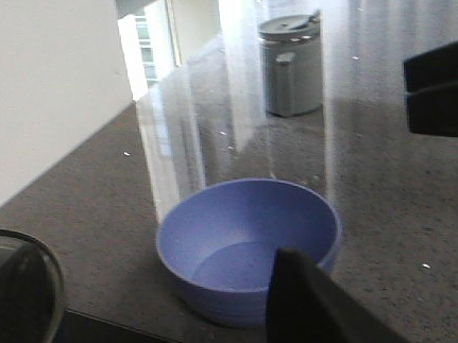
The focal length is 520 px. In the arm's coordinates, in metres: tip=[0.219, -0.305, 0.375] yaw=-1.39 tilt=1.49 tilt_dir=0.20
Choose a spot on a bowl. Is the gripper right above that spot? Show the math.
Bowl: pixel (219, 240)
Going straight down, the gripper lands: below the picture
Error right in the picture ≈ 0.012 m
Error up in the picture ≈ 0.303 m
Picture right, in the arm's axes = (cos(yaw), sin(yaw)) = (cos(-1.39), sin(-1.39)) = (0.180, -0.984)
Picture up, in the arm's axes = (-sin(yaw), cos(yaw)) = (0.984, 0.180)
Move = error right * picture right + error up * picture up = 0.012 * (0.180, -0.984) + 0.303 * (0.984, 0.180) = (0.300, 0.043) m
Goal = tip + move = (0.219, -0.305) + (0.300, 0.043) = (0.519, -0.262) m
Distance to move = sqrt(0.300^2 + 0.043^2) = 0.303 m
Lined up (within 0.02 m)? 0.303 >= 0.02, so no
